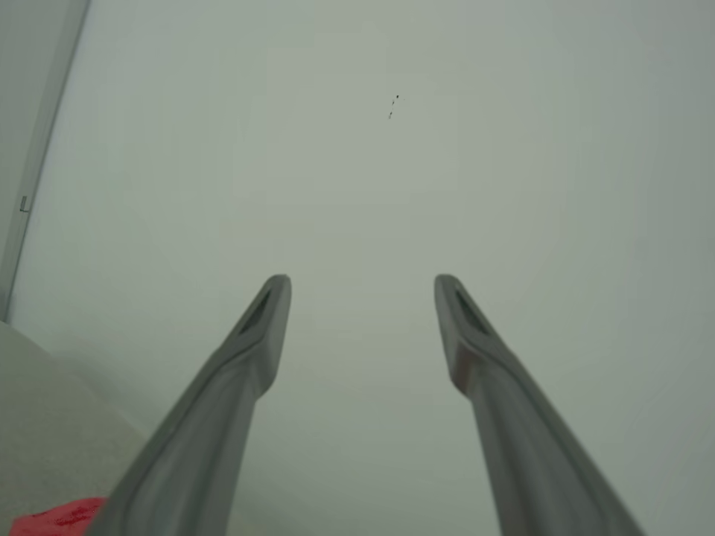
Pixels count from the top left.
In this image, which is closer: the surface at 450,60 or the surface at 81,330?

surface at 450,60

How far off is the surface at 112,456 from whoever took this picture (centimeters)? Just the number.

38

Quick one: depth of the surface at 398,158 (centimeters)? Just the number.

50

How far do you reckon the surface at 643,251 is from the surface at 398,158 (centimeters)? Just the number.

31

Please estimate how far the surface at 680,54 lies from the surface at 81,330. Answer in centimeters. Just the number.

105

